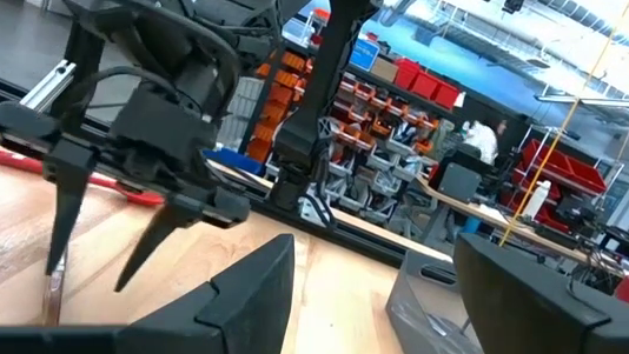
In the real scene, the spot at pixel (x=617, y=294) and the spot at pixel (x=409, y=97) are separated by 200 centimetres, point to point.
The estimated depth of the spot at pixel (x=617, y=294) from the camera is 22 centimetres.
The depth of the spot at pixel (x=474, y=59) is 472 centimetres.
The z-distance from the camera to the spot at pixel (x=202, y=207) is 31 centimetres.
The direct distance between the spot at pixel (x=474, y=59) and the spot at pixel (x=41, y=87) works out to 500 centimetres.
